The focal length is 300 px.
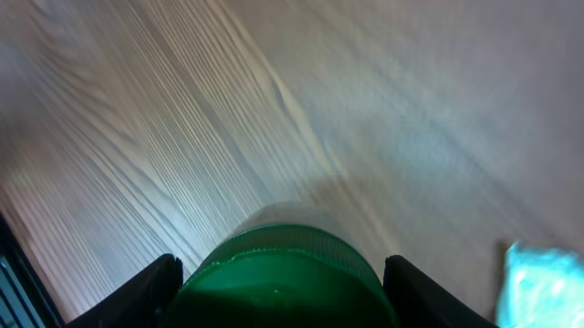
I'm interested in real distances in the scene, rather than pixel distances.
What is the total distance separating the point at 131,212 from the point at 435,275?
32.6cm

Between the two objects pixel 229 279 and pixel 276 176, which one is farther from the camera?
pixel 276 176

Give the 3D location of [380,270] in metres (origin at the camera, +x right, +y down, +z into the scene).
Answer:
(0.086, 0.102, 0.280)

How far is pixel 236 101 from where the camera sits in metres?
0.313

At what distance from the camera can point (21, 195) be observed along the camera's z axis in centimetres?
37.4

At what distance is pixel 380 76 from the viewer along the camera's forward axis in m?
0.283

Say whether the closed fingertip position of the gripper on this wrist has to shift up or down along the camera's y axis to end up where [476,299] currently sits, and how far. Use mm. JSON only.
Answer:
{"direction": "down", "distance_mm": 88}

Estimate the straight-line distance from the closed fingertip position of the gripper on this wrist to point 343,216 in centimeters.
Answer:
20.1

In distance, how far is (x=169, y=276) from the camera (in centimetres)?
8.4

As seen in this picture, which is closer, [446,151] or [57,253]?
[446,151]

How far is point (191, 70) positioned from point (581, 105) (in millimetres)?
367

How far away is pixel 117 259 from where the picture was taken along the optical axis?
13.45 inches

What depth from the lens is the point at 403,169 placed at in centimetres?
27.7

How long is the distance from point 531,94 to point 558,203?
0.317ft

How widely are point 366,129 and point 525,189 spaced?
14.6 cm

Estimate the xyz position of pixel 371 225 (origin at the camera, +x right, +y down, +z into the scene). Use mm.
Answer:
(79, 60, 282)

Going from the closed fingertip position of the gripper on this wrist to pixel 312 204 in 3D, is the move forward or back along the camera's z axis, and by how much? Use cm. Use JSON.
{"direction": "forward", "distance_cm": 19.9}

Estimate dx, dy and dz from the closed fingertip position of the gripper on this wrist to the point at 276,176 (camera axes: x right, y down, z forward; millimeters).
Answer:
(-12, -21, 208)

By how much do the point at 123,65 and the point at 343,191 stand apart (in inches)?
11.44

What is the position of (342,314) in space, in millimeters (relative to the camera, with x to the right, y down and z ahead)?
(13, 37, 71)

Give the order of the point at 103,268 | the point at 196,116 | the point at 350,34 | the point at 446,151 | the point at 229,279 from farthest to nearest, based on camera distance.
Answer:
the point at 103,268 > the point at 196,116 > the point at 350,34 > the point at 446,151 > the point at 229,279

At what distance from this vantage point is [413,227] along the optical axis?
274 mm

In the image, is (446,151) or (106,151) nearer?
(446,151)

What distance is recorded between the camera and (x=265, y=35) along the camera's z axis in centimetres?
30.8

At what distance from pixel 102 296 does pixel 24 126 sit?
23.9 centimetres

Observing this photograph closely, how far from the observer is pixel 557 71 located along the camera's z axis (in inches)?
9.93

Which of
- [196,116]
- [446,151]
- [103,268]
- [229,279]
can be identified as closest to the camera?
[229,279]
